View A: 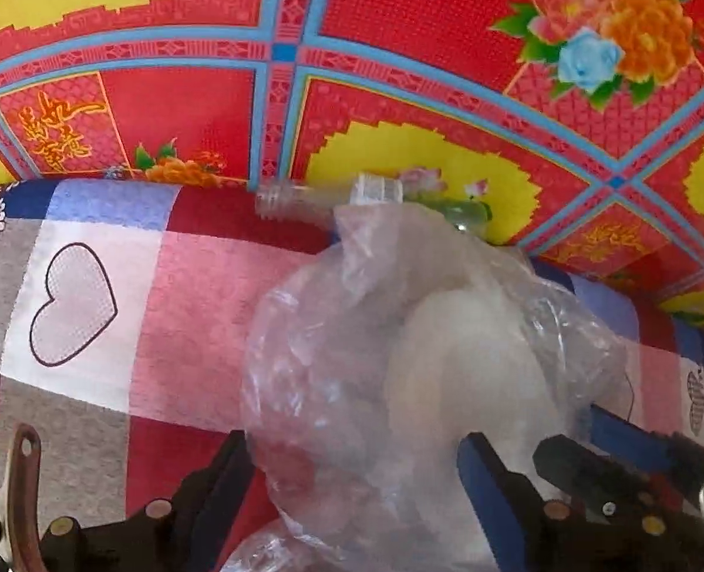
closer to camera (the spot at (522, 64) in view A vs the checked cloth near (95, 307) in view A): the spot at (522, 64) in view A
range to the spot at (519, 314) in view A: 5 in
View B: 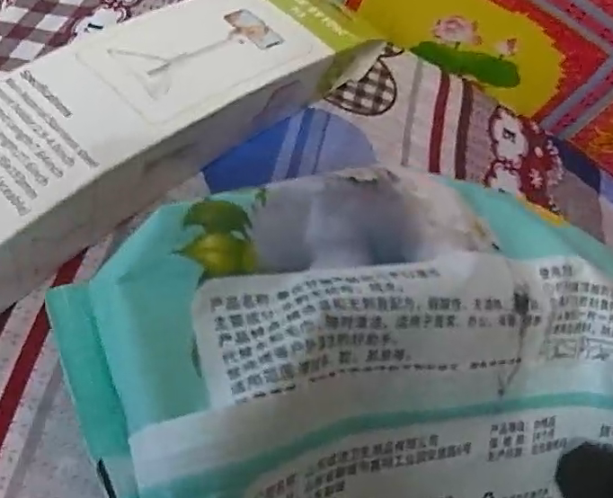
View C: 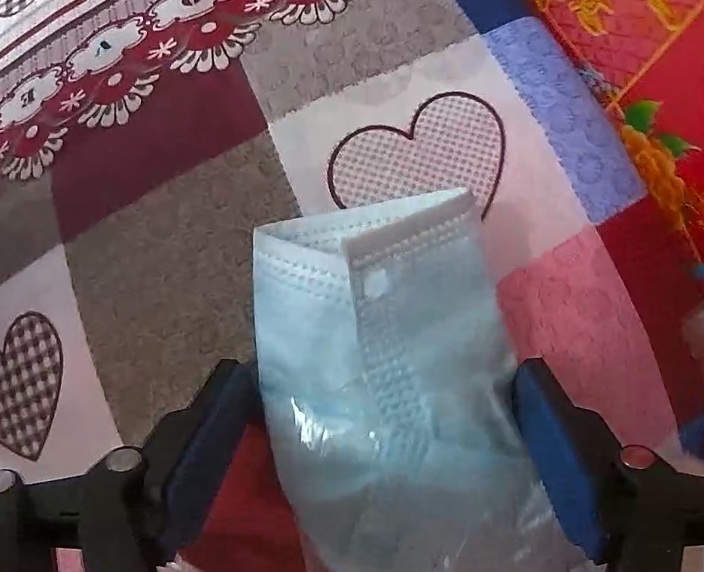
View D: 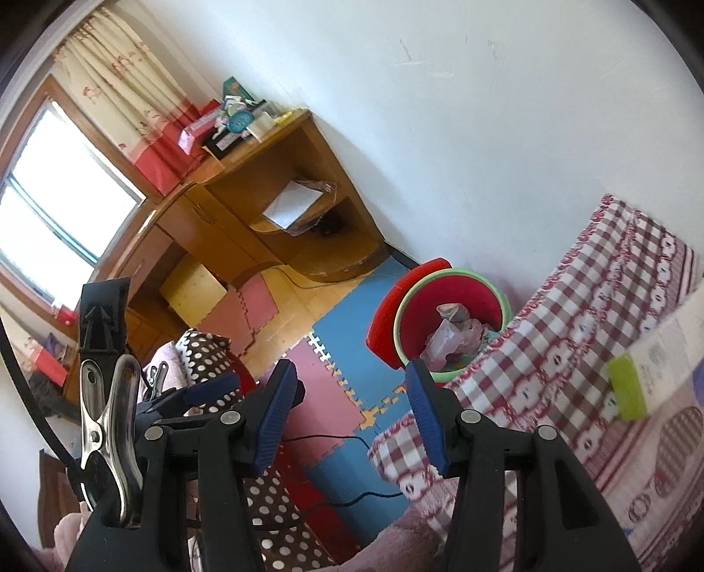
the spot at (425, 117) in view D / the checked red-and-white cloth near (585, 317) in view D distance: 16 in
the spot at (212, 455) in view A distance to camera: 4 in
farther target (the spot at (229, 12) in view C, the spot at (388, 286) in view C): the spot at (229, 12) in view C
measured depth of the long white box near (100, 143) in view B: 6 in
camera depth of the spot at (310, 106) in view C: 5 in
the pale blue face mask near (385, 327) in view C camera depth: 4 in
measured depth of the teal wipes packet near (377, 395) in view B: 4 in
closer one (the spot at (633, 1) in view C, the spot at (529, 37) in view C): the spot at (633, 1) in view C
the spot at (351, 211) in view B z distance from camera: 5 in
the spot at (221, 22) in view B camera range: 7 in
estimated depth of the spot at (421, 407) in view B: 5 in
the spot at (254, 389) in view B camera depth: 4 in
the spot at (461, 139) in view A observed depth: 5 in
